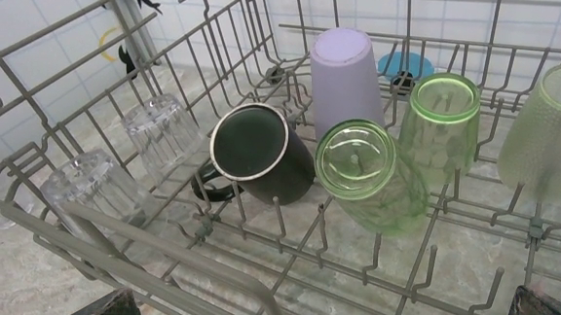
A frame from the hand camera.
Working leftmost-first in the camera view, which should be grasped before the other, the green tumbler or the black mug?
A) the green tumbler
B) the black mug
=> B
In a mirror-image copy of this picture, where would the green tumbler be relative to the black mug: left or right?
A) right
B) left
=> B
